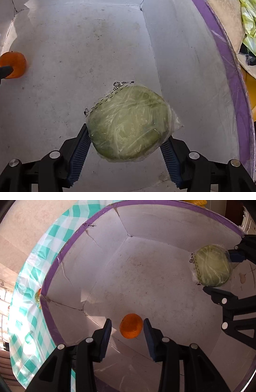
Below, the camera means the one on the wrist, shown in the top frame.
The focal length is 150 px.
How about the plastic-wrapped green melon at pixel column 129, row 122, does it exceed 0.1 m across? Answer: No
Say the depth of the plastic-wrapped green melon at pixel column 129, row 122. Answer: 0.095 m
